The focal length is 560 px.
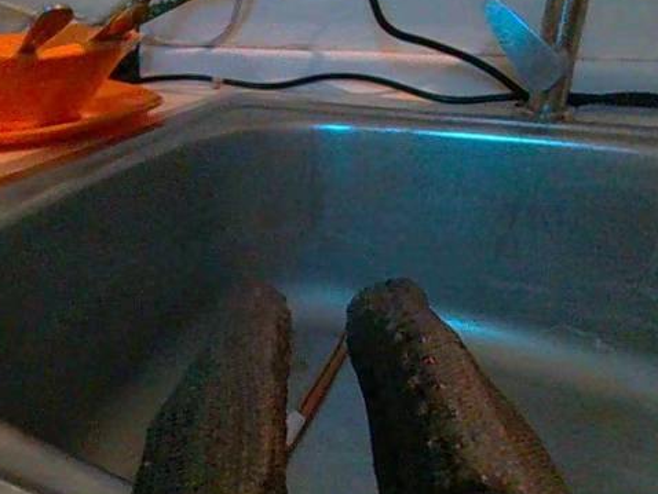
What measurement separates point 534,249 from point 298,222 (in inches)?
6.90

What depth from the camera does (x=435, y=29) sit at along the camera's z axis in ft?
1.503

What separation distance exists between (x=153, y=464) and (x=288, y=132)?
14.85 inches

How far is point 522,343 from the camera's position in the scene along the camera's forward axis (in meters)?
0.426

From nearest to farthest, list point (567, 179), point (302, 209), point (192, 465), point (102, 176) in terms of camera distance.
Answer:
point (192, 465)
point (102, 176)
point (567, 179)
point (302, 209)

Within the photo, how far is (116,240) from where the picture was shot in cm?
32.0

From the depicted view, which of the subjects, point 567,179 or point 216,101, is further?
point 216,101

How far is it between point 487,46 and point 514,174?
4.77 inches

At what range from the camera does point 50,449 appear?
0.129 m

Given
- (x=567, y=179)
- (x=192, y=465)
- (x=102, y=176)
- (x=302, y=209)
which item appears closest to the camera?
(x=192, y=465)

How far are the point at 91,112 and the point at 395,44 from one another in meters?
0.254

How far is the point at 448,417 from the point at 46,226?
262 millimetres

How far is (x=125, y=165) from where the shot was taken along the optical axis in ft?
1.093

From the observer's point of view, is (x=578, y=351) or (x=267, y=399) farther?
(x=578, y=351)

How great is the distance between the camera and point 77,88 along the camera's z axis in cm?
36.7

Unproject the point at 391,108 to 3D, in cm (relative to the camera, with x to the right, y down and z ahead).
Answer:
(4.8, -10.8, 43.9)

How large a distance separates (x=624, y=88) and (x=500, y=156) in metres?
0.125

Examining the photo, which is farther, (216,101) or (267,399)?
(216,101)

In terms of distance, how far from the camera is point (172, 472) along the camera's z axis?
2.35 inches

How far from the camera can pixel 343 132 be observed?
42.2 centimetres

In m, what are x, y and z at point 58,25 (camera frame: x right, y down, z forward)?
(-0.154, -0.126, 0.303)

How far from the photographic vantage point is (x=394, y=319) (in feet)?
0.277

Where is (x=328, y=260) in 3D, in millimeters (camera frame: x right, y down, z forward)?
(-2, 11, 450)
